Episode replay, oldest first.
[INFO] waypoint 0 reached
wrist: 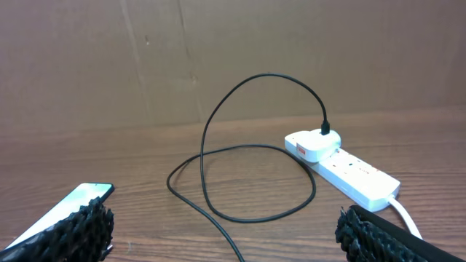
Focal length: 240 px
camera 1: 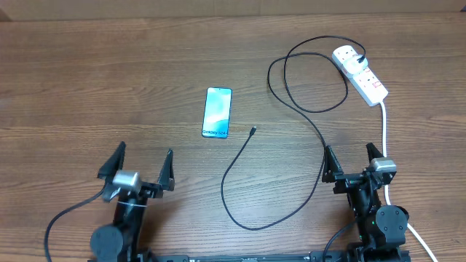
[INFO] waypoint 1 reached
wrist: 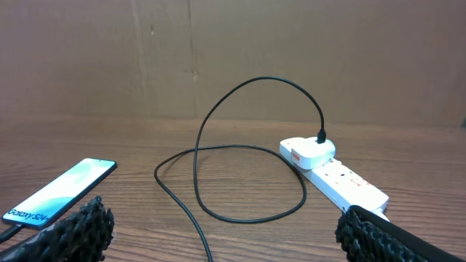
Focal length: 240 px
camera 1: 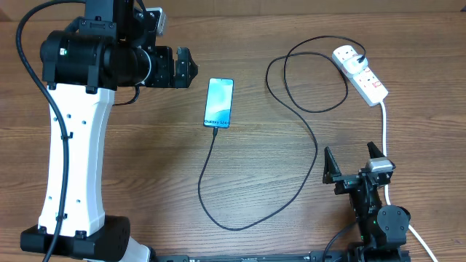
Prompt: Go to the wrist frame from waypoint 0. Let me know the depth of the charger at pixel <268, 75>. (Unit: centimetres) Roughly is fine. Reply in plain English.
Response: From the lens, the charger at pixel <268, 75> is about 57 cm away.

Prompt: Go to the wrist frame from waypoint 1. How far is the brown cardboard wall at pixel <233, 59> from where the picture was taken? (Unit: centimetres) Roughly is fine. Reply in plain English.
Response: The distance from the camera to the brown cardboard wall at pixel <233, 59> is 58 cm.

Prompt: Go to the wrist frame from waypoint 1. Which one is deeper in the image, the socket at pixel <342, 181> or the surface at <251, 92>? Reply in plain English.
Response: From the camera's viewpoint, the farther of the surface at <251, 92> and the socket at pixel <342, 181> is the surface at <251, 92>.

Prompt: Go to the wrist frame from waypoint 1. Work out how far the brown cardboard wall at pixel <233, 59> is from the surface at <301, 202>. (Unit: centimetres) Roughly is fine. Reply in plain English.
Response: The brown cardboard wall at pixel <233, 59> and the surface at <301, 202> are 38 cm apart.

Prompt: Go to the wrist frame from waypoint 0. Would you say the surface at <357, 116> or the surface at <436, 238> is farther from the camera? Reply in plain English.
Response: Of the pair the surface at <357, 116> and the surface at <436, 238>, the one farther out is the surface at <357, 116>.

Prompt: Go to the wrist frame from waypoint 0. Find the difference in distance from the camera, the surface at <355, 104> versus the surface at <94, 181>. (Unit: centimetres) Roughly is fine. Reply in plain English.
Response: The distance from the camera to the surface at <355, 104> exceeds that to the surface at <94, 181> by 13 cm.

